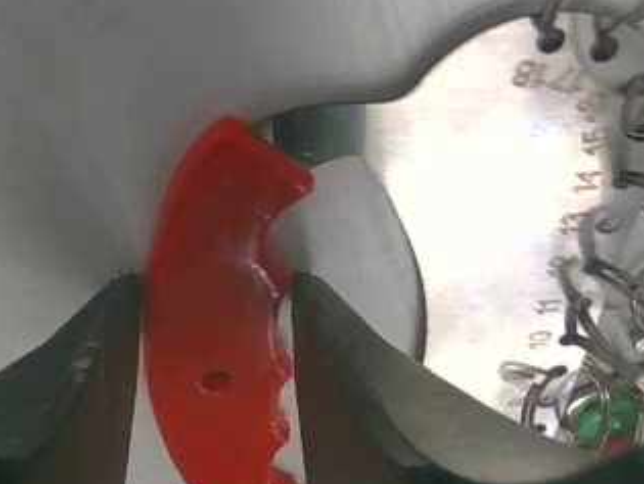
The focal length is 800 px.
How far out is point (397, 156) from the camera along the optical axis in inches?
5.23

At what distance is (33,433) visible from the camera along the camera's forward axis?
7.5 centimetres

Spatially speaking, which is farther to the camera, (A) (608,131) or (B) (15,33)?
(A) (608,131)

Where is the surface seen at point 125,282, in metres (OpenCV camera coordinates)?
(-0.034, 0.007, 0.135)

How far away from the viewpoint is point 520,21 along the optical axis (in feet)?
0.39

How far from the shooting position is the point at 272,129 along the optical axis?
126 mm

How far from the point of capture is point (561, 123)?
132 millimetres

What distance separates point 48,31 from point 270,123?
37 millimetres

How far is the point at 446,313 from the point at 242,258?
0.04 metres

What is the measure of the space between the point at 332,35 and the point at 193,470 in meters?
0.11

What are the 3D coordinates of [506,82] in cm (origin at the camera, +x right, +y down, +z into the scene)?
(2.8, -2.5, 12.6)

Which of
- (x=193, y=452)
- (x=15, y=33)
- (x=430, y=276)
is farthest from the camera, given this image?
(x=193, y=452)

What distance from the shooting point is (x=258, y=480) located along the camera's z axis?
18.2cm

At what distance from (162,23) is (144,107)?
15 millimetres

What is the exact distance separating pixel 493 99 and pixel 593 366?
0.246 ft

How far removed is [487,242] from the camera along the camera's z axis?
0.488 feet

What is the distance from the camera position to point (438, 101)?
0.415 ft

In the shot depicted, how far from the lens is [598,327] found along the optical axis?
168mm

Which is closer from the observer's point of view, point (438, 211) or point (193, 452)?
point (438, 211)

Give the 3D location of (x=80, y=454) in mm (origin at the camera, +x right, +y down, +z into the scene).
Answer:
(-26, 23, 85)

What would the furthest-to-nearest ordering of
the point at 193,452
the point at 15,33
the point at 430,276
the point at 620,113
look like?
the point at 193,452, the point at 430,276, the point at 620,113, the point at 15,33

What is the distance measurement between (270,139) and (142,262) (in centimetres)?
3.4

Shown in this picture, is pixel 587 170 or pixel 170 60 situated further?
pixel 587 170
